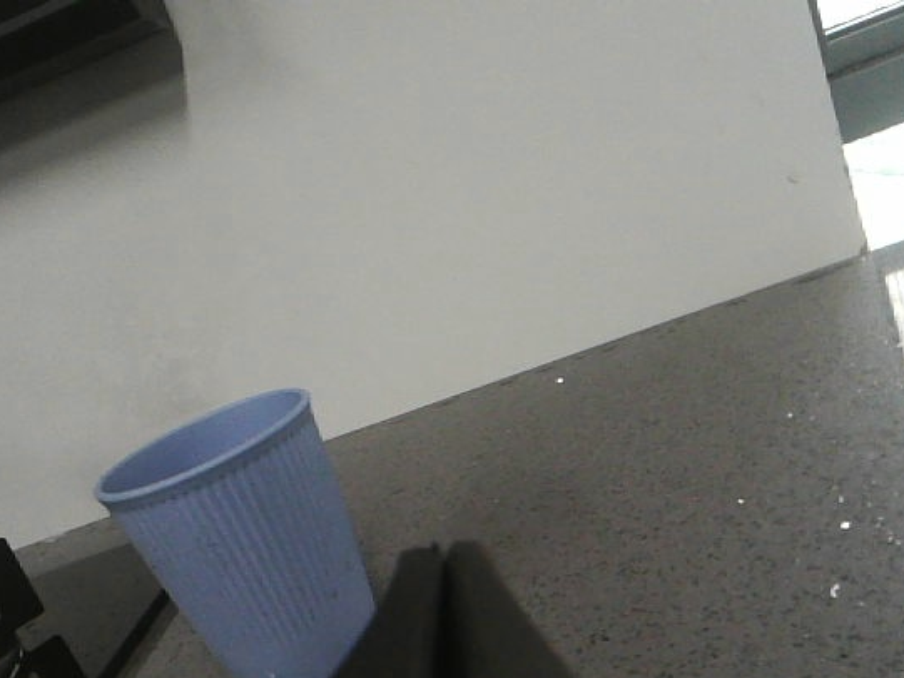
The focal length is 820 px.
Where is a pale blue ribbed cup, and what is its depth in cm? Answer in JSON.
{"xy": [229, 501], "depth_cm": 26.9}
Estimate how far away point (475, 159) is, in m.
0.577
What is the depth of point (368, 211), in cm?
59.0
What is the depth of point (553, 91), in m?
0.561
